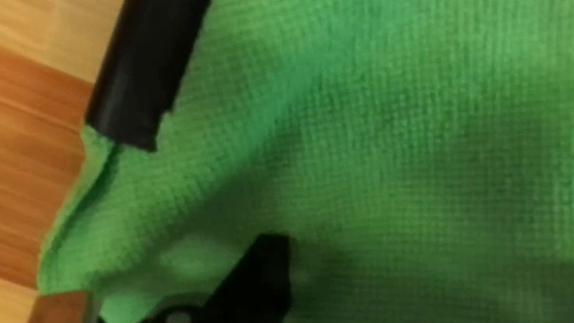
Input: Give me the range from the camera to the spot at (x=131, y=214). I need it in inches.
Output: 5.5
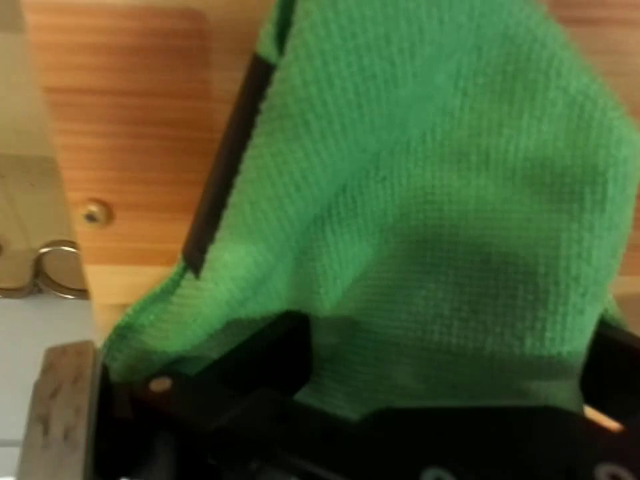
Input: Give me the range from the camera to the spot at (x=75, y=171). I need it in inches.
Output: 5.5
